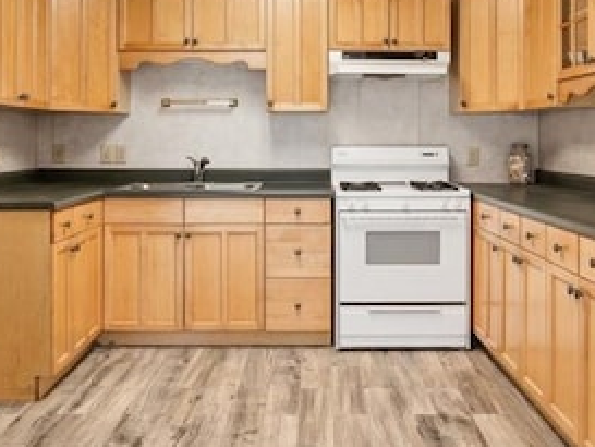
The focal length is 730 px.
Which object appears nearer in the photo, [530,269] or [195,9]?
[530,269]

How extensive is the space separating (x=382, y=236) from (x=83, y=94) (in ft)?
6.85

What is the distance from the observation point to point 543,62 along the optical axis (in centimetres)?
415

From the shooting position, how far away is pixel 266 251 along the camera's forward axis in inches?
178

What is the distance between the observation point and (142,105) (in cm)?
506

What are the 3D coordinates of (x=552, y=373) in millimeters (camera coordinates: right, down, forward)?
(1083, 628, 3122)

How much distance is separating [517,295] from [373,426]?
0.96 metres

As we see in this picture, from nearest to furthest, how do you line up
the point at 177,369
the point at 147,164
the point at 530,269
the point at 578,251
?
the point at 578,251
the point at 530,269
the point at 177,369
the point at 147,164

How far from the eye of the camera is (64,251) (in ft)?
12.7

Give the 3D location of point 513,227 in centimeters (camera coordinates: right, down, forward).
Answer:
(109, 1, 366)

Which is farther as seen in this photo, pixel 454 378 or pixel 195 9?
pixel 195 9

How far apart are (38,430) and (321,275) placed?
185 centimetres

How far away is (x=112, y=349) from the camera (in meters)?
4.53

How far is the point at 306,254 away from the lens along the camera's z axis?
453 centimetres

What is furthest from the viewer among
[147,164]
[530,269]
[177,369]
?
[147,164]

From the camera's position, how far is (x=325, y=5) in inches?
184

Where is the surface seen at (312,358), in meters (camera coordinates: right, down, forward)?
(0.09, 0.78, 4.36)

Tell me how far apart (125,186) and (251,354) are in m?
1.40

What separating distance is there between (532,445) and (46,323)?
2340 mm

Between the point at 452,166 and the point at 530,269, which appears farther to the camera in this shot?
the point at 452,166

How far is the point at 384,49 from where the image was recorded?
15.4 feet

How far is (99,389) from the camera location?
12.6ft

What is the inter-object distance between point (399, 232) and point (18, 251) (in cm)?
214
